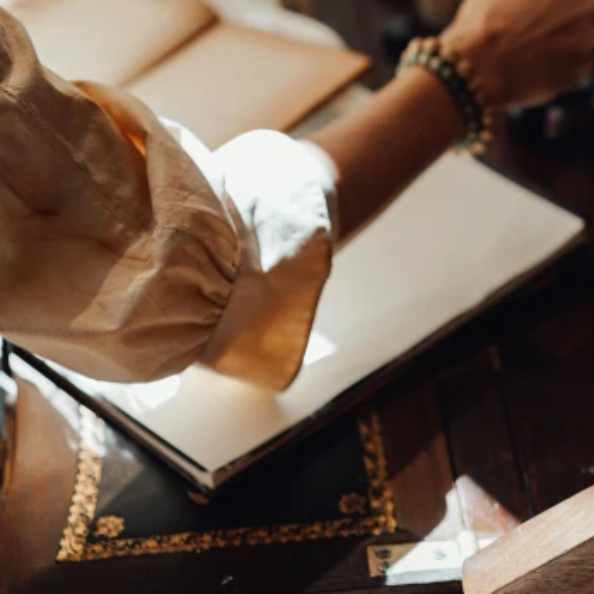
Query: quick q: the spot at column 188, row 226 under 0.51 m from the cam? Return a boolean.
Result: False
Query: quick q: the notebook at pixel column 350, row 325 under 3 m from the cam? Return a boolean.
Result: True
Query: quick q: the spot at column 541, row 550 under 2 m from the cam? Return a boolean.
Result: True
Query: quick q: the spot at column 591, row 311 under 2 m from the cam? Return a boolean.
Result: True
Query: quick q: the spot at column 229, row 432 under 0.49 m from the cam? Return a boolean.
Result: False
